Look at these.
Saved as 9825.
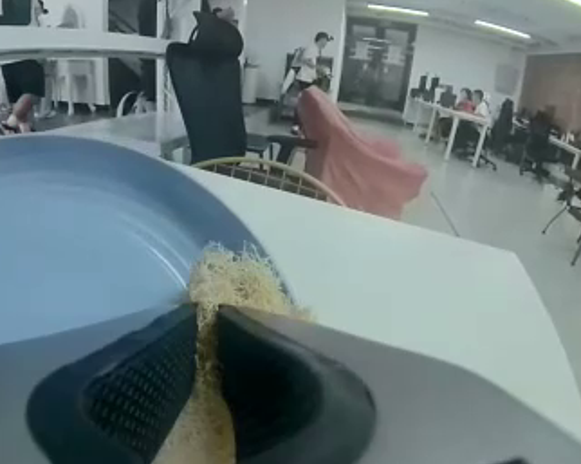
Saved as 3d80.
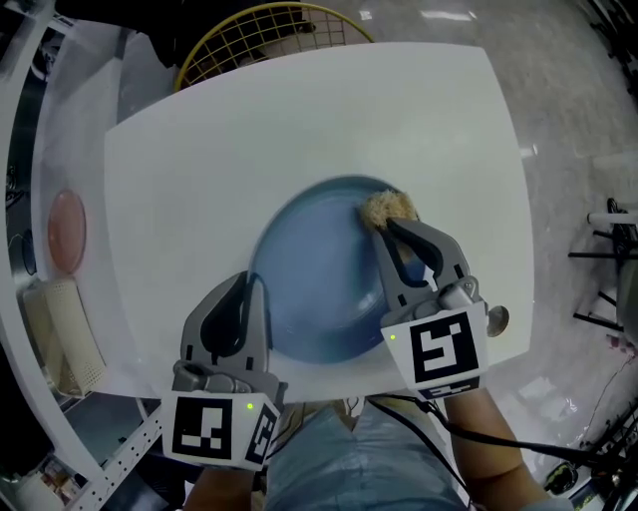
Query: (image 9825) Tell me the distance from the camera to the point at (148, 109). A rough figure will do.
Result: 5 ft
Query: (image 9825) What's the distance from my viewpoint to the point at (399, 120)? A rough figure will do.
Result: 18 ft
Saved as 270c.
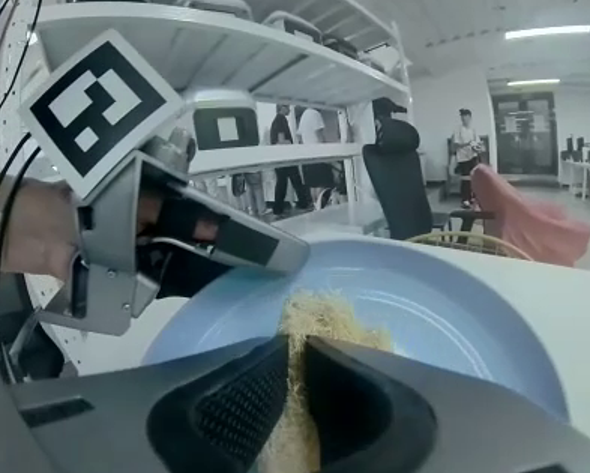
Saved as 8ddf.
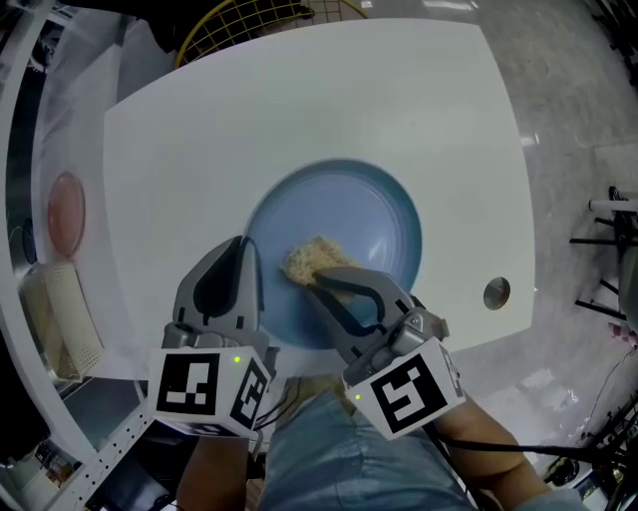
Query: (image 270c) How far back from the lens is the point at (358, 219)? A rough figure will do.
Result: 4 ft
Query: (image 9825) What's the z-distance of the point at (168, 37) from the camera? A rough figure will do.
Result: 5 ft
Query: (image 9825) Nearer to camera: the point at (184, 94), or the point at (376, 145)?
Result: The point at (184, 94)
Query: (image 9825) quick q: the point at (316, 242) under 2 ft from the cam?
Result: Yep
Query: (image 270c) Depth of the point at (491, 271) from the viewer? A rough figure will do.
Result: 1 ft
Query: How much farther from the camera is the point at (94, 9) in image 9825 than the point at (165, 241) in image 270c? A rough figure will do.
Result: 7 ft
